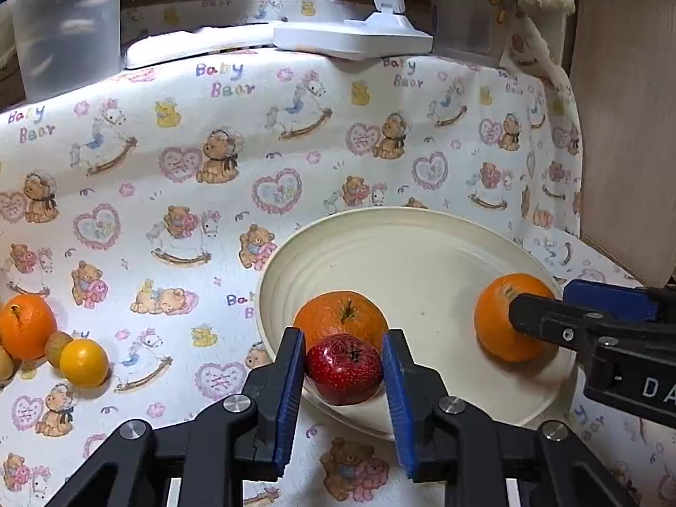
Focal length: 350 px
If one arm comes in from the left edge of the photo and another from the right, which arm is nearer to the orange at [497, 336], left or right?
Answer: right
Moving at the same steady speed straight from the camera, which could the gripper reach first, the orange at [497, 336] or the red fruit at [342, 364]?
Answer: the red fruit
Suppose the red fruit at [342, 364] gets towed away from the orange at [497, 336]. Which side of the red fruit at [342, 364] is at the back, left or right?
Answer: right
